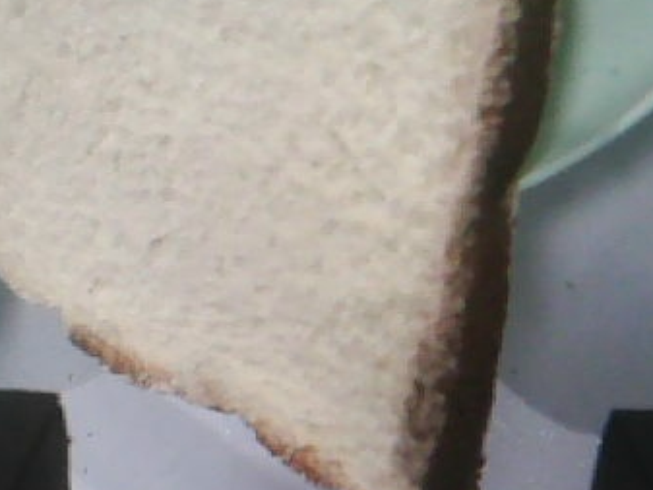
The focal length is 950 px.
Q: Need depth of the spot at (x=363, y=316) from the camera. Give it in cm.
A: 14.4 centimetres
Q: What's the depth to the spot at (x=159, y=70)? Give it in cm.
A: 17.0 centimetres
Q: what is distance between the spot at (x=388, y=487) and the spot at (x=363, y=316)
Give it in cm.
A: 2.6 centimetres
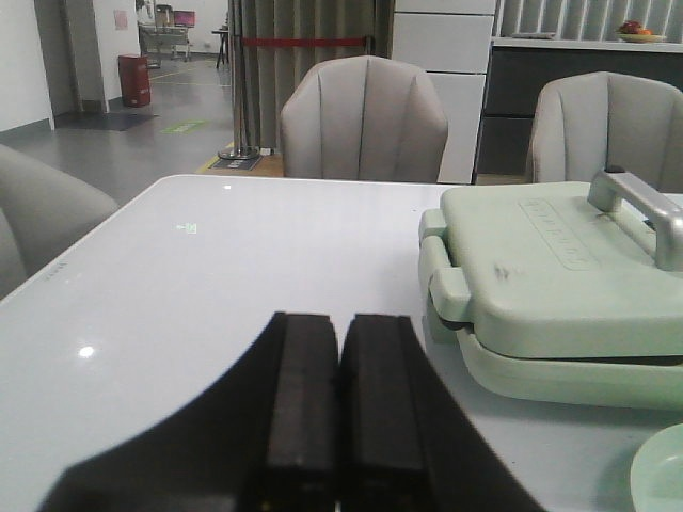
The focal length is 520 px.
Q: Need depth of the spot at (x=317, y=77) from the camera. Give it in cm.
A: 156.3 centimetres
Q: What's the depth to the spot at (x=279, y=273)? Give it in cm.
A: 58.9 centimetres
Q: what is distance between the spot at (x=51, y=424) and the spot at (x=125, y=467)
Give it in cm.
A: 36.1 centimetres
